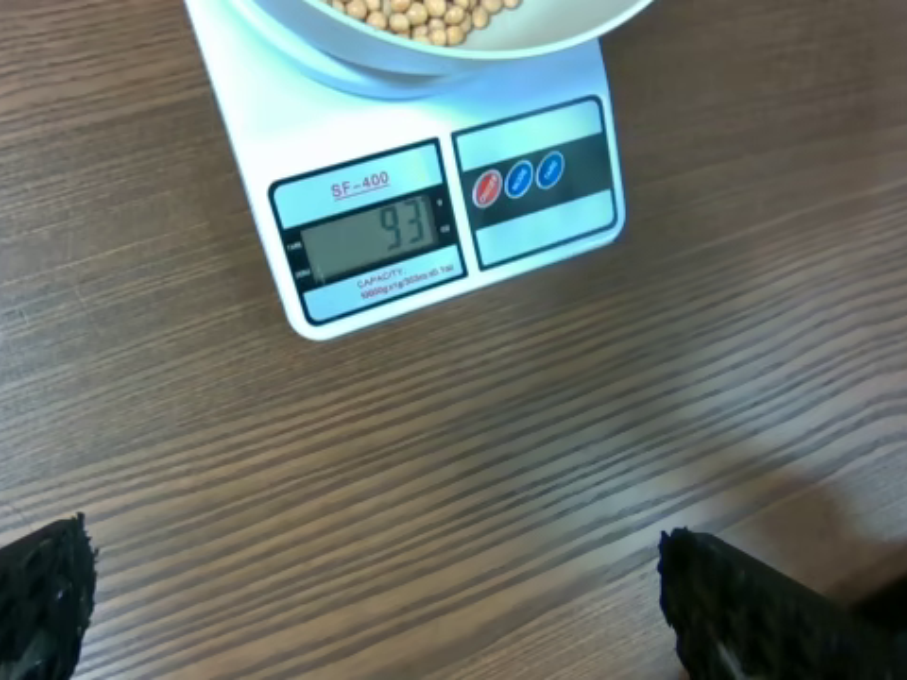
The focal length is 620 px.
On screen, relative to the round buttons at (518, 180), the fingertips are lower.
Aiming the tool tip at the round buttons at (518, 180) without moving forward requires 2.0 in to the right and 0.9 in up.
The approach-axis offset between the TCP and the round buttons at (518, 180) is 7.0 in.
